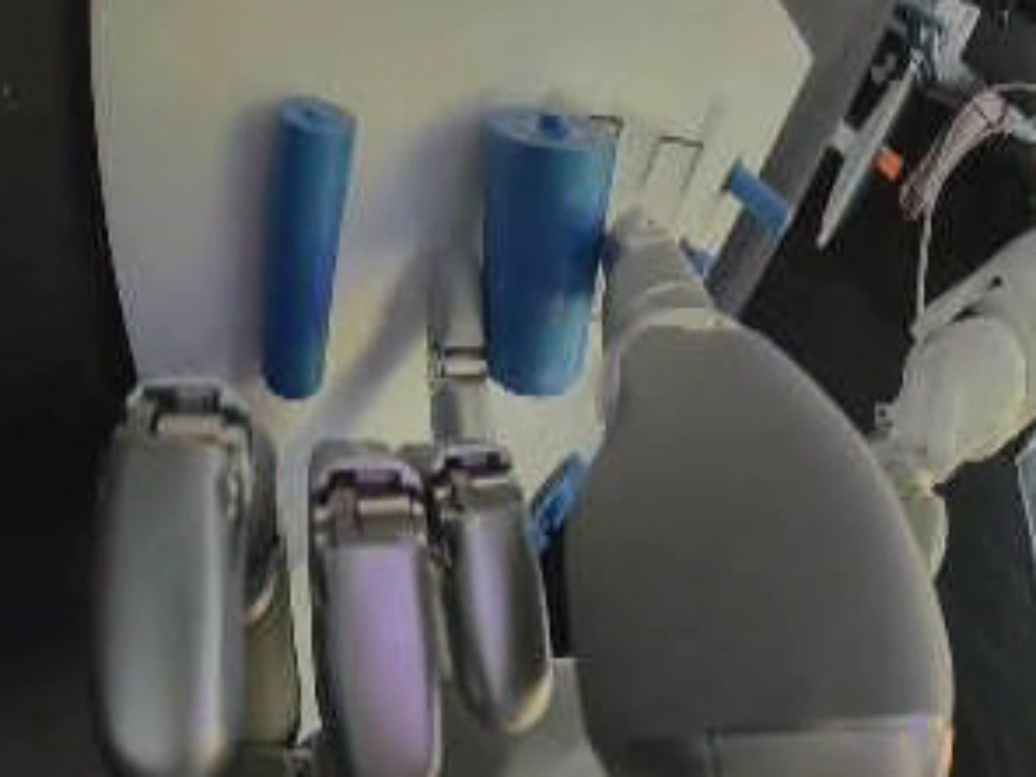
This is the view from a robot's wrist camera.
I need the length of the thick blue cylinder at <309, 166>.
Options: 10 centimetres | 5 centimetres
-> 5 centimetres
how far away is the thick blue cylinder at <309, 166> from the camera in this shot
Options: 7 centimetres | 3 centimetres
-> 7 centimetres
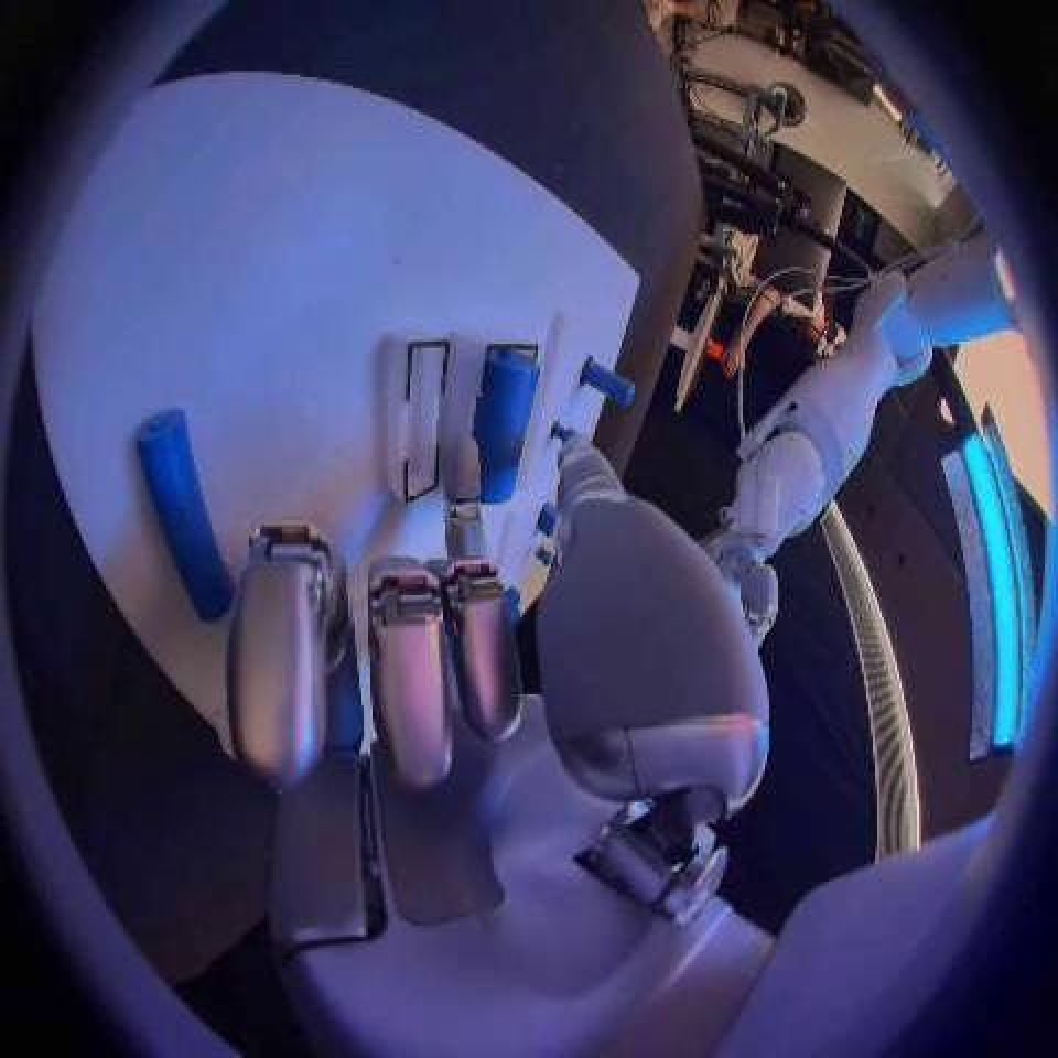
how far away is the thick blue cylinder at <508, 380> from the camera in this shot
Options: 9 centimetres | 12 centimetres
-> 12 centimetres
